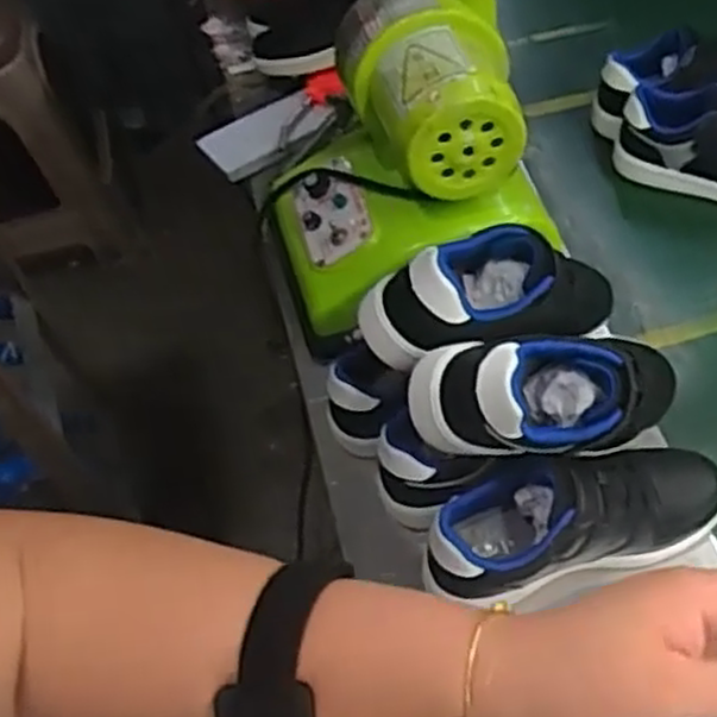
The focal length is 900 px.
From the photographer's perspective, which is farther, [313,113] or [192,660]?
[313,113]

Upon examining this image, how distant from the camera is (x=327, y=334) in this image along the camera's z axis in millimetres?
767

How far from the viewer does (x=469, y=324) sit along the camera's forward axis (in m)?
0.582

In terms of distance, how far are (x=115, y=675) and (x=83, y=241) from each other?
1574 millimetres

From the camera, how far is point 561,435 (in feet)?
1.810

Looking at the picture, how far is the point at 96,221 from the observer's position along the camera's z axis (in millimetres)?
1811

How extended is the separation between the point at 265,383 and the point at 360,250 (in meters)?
0.961

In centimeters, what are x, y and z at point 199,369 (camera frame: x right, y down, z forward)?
(-27.9, 2.0, 174.0)

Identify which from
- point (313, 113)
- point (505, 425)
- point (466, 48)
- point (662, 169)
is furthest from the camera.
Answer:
point (313, 113)

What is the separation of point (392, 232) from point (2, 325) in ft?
1.855

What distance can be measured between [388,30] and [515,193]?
15.7 centimetres

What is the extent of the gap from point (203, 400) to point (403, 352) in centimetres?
116.1

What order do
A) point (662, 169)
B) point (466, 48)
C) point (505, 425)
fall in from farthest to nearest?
point (662, 169), point (466, 48), point (505, 425)

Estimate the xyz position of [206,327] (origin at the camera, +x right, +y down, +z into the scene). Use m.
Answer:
(-0.268, -0.057, 1.750)

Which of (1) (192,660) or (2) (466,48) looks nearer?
(1) (192,660)

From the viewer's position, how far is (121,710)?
0.342m

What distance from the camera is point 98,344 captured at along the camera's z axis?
178.6 centimetres

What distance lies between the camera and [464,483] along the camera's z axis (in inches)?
24.61

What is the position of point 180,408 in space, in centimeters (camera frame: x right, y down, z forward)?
(-31.1, 9.2, 173.0)

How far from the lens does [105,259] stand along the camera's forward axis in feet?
6.047

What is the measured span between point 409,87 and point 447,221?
11.1cm

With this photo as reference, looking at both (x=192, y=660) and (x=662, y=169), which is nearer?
(x=192, y=660)

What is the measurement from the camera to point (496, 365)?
52.3cm
